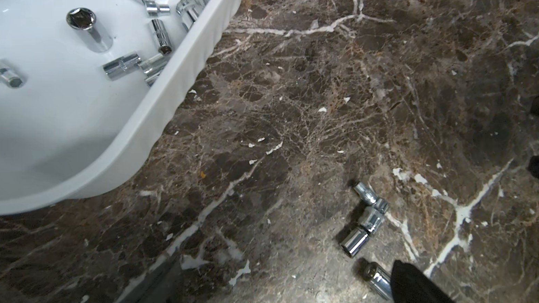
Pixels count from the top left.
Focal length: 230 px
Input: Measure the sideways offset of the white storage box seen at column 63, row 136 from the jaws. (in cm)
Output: left: 15.7
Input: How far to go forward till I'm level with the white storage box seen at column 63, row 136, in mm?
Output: 83
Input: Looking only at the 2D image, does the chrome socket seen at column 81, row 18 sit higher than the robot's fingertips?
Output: yes
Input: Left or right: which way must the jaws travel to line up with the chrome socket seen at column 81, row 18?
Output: left
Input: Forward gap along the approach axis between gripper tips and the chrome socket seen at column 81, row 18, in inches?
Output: 4.7
